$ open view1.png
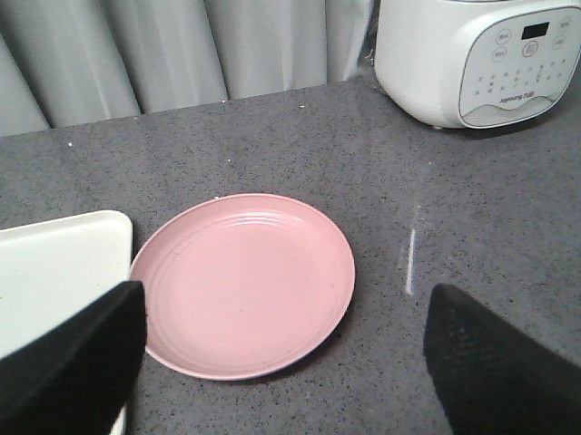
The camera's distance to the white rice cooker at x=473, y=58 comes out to 18.8 inches.
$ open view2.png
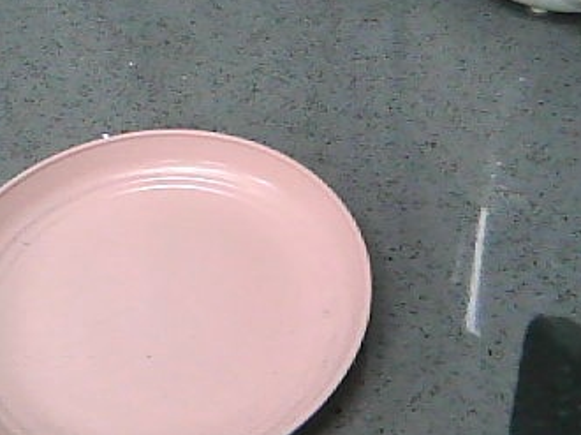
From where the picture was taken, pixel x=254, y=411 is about 14.5 inches away.
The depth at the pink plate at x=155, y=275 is 16.7 inches.
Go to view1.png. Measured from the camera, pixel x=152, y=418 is 13.1 inches away.
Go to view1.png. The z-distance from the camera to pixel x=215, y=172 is 21.6 inches.
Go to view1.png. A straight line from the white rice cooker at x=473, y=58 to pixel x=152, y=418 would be 17.7 inches long.
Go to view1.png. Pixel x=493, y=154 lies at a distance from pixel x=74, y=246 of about 18.8 inches.
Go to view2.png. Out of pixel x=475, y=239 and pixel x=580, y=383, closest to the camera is pixel x=580, y=383.
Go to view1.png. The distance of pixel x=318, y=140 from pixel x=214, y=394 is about 13.7 inches.
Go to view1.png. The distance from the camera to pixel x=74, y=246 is 18.1 inches.
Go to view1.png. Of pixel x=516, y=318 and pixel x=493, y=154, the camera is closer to pixel x=516, y=318.
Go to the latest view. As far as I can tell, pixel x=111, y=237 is 17.3 inches from the camera.
